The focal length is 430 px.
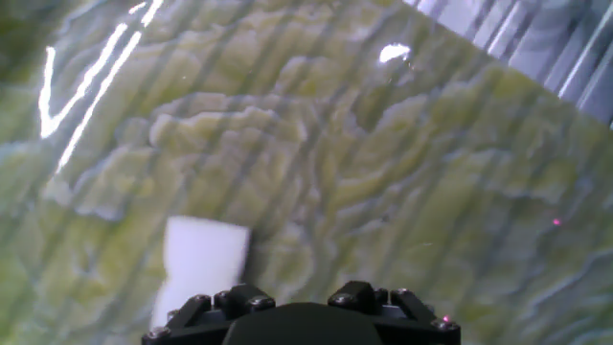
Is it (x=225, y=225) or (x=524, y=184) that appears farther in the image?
(x=524, y=184)

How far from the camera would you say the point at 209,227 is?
37.8 cm

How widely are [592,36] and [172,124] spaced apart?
41.0 centimetres

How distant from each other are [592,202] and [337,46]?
28.2 cm

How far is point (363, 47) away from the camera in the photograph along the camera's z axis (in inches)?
16.31

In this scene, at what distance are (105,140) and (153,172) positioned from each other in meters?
0.05

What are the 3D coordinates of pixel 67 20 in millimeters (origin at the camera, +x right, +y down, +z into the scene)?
(-230, -140, 413)

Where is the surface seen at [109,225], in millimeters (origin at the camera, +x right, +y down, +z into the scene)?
(-186, 53, 405)

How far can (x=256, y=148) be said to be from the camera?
409 millimetres

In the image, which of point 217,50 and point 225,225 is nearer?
point 225,225

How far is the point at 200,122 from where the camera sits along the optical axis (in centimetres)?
41.0

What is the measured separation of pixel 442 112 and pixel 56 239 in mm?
380

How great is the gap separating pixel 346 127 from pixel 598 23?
0.26 metres

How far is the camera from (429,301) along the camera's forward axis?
40.6 cm

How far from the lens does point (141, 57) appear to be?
41.2 centimetres

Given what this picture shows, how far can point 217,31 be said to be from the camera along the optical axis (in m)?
0.41

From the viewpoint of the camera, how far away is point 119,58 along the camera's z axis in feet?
1.35

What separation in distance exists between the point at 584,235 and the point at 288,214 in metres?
0.28

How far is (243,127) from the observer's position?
41.0 centimetres

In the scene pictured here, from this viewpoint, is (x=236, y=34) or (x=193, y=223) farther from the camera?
(x=236, y=34)

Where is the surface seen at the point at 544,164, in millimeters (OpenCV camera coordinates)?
(222, -4, 411)
